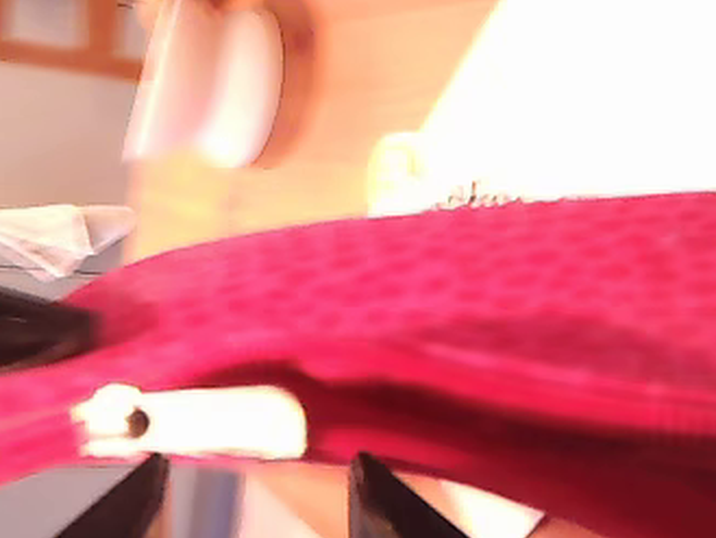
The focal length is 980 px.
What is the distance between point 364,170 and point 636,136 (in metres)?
0.216

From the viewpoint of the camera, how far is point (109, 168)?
216.3cm

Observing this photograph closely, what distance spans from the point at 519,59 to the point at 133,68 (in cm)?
73.7

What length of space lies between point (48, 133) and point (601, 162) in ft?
6.075

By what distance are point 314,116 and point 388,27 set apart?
97 mm

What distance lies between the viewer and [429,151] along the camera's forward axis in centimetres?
54.2

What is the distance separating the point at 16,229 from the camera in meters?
1.971

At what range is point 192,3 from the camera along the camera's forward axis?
71.4 centimetres

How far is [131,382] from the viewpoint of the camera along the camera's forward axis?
0.154m

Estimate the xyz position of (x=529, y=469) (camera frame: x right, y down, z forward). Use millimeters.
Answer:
(26, 30, 153)

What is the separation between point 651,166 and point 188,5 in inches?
16.31

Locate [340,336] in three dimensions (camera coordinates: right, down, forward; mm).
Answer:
(-3, 10, 153)

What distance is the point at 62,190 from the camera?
83.67 inches

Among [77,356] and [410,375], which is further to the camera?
[77,356]

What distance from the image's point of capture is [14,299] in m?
0.185

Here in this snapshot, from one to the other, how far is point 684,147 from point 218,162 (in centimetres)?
44.5

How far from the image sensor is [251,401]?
0.140 metres

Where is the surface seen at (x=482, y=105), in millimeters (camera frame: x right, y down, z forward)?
(61, -82, 504)

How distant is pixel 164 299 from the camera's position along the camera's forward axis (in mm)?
181
